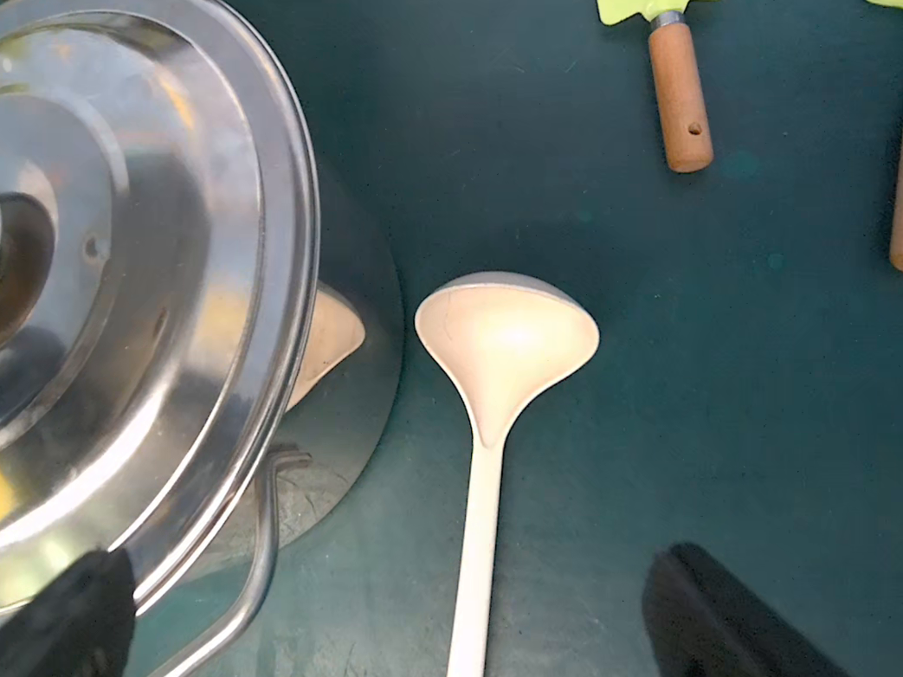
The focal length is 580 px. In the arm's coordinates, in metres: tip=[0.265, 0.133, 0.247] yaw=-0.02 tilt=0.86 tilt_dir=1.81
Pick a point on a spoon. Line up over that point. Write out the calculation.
Spoon: at (508, 332)
Spot straight below the gripper: (510, 528)
Offset right in the image ~ 0.009 m
Offset up in the image ~ 0.090 m
Image right, in the arm's axes = (cos(yaw), sin(yaw)) = (cos(-0.02), sin(-0.02)) = (1.000, -0.020)
Image up, in the arm's axes = (-sin(yaw), cos(yaw)) = (0.020, 1.000)
Move = offset right * image right + offset up * image up = 0.009 * (1.000, -0.020) + 0.090 * (0.020, 1.000) = (0.011, 0.090) m
Target = tip + move = (0.265, 0.133) + (0.011, 0.090) = (0.276, 0.223) m
Length of the move = sqrt(0.011**2 + 0.090**2) = 0.091 m
Already lined up (within 0.02 m)? 0.091 >= 0.02, so no
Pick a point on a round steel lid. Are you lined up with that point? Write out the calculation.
Round steel lid: at (41, 311)
Spot straight below the gripper: (510, 528)
Offset right in the image ~ -0.130 m
Offset up in the image ~ 0.067 m
Image right, in the arm's axes = (cos(yaw), sin(yaw)) = (cos(-0.02), sin(-0.02)) = (1.000, -0.020)
Image up, in the arm's axes = (-sin(yaw), cos(yaw)) = (0.020, 1.000)
Move = offset right * image right + offset up * image up = -0.130 * (1.000, -0.020) + 0.067 * (0.020, 1.000) = (-0.129, 0.070) m
Target = tip + move = (0.265, 0.133) + (-0.129, 0.070) = (0.136, 0.203) m
Length of the move = sqrt((-0.129)**2 + 0.070**2) = 0.147 m
Lined up (within 0.02 m)? 0.147 >= 0.02, so no
